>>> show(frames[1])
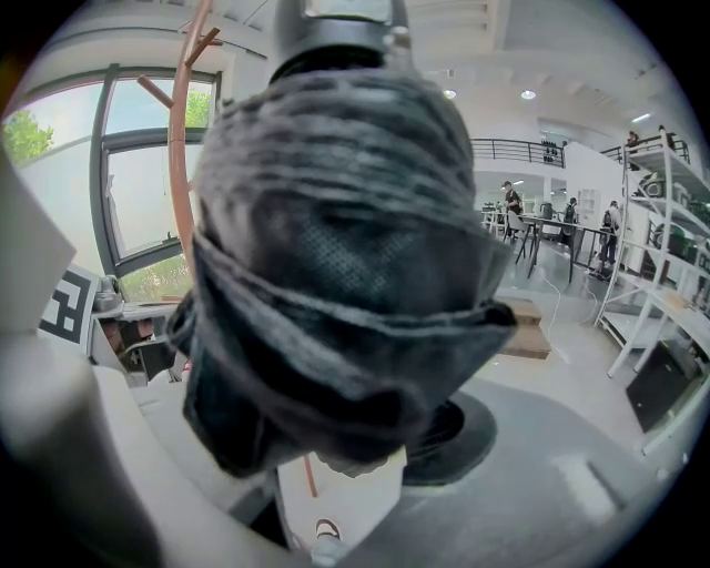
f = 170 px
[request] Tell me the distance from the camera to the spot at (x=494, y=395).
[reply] Roughly 0.73 m
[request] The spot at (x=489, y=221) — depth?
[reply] Roughly 3.87 m
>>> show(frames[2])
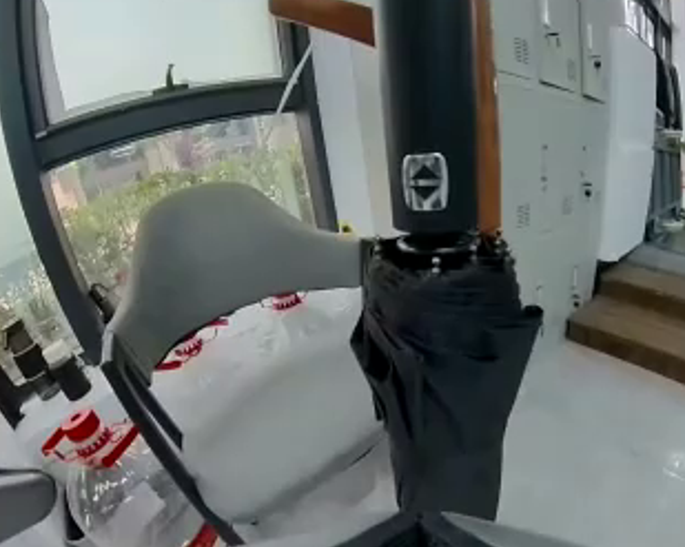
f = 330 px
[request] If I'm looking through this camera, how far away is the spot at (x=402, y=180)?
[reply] Roughly 0.11 m
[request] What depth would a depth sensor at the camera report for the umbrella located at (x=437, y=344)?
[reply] Roughly 0.11 m
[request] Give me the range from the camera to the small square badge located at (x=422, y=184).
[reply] Roughly 0.11 m
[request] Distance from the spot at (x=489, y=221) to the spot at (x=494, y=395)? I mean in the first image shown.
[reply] Roughly 5.01 m
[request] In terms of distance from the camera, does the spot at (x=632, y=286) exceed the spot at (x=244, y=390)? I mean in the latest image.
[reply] Yes
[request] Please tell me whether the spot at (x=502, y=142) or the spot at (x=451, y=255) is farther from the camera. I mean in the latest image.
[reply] The spot at (x=502, y=142)
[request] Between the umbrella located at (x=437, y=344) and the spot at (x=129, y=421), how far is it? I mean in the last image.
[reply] Roughly 0.59 m
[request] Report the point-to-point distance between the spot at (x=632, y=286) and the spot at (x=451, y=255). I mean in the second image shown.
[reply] Roughly 1.61 m
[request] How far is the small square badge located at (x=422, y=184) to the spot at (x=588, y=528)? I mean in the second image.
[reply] Roughly 0.88 m
